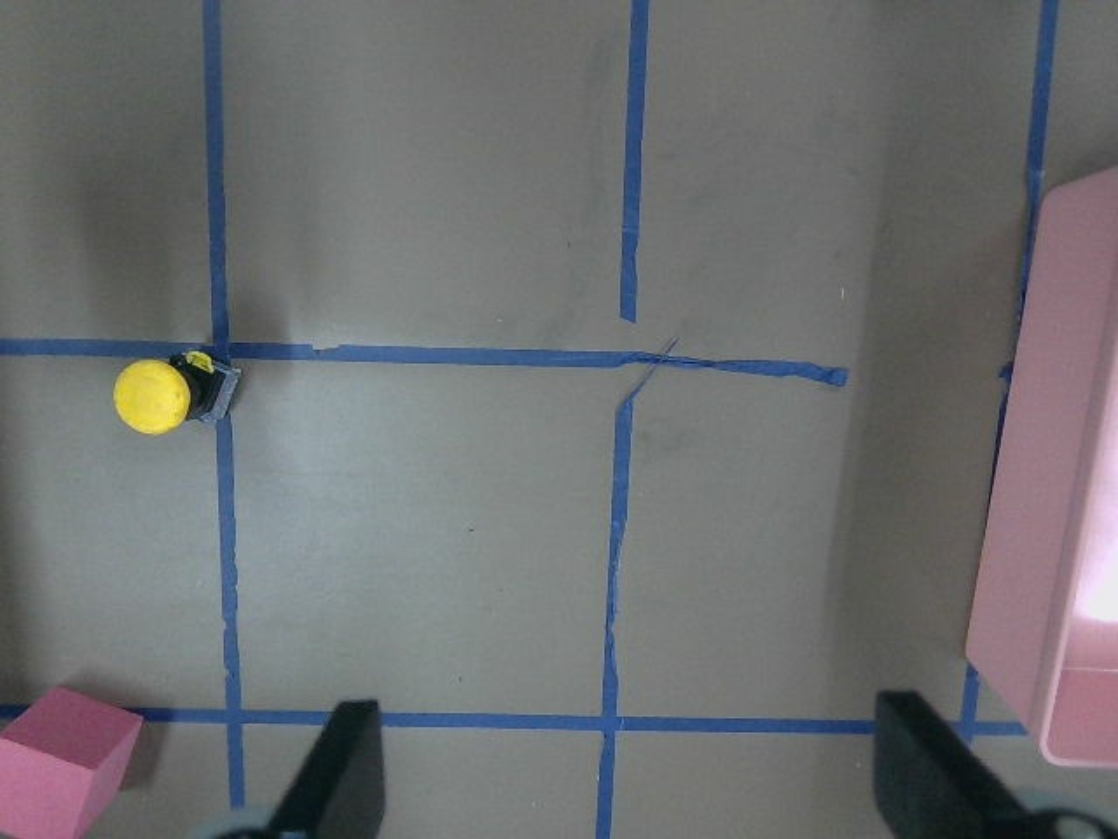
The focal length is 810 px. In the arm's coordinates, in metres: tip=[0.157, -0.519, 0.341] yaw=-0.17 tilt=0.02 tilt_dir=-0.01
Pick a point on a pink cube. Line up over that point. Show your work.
Pink cube: pixel (67, 750)
Spot straight below the gripper: (574, 462)
Error right in the picture ~ -0.296 m
Error up in the picture ~ -0.153 m
Picture right, in the arm's axes = (cos(yaw), sin(yaw)) = (cos(-0.17), sin(-0.17)) = (0.986, -0.169)
Picture up, in the arm's axes = (-sin(yaw), cos(yaw)) = (0.169, 0.986)
Move = error right * picture right + error up * picture up = -0.296 * (0.986, -0.169) + (-0.153) * (0.169, 0.986) = (-0.318, -0.101) m
Target = tip + move = (0.157, -0.519) + (-0.318, -0.101) = (-0.161, -0.620) m
Length of the move = sqrt((-0.318)**2 + (-0.101)**2) = 0.334 m
Already lined up (within 0.02 m)? 0.334 >= 0.02, so no
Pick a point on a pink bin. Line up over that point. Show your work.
Pink bin: pixel (1042, 645)
Spot straight below the gripper: (574, 462)
Error right in the picture ~ 0.246 m
Error up in the picture ~ -0.096 m
Picture right, in the arm's axes = (cos(yaw), sin(yaw)) = (cos(-0.17), sin(-0.17)) = (0.986, -0.169)
Picture up, in the arm's axes = (-sin(yaw), cos(yaw)) = (0.169, 0.986)
Move = error right * picture right + error up * picture up = 0.246 * (0.986, -0.169) + (-0.096) * (0.169, 0.986) = (0.226, -0.136) m
Target = tip + move = (0.157, -0.519) + (0.226, -0.136) = (0.383, -0.655) m
Length of the move = sqrt(0.226**2 + (-0.136)**2) = 0.264 m
Already lined up (within 0.02 m)? 0.264 >= 0.02, so no
